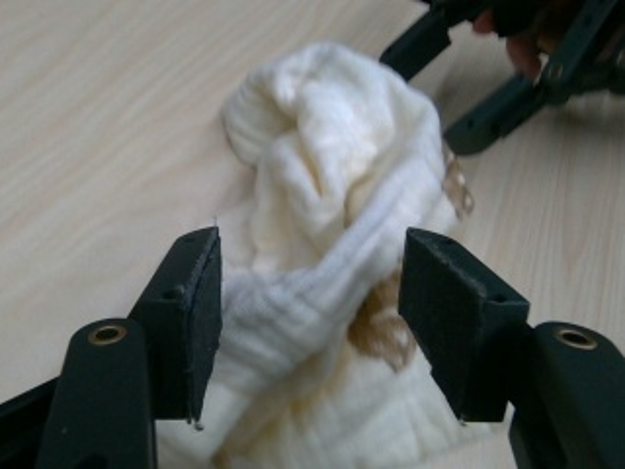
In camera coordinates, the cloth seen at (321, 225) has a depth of 15 centimeters.
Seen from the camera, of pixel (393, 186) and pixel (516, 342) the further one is pixel (393, 186).
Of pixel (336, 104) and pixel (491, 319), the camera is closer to pixel (491, 319).
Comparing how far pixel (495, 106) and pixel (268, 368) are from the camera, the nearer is pixel (268, 368).
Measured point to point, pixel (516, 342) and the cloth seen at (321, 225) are 9 centimeters apart.
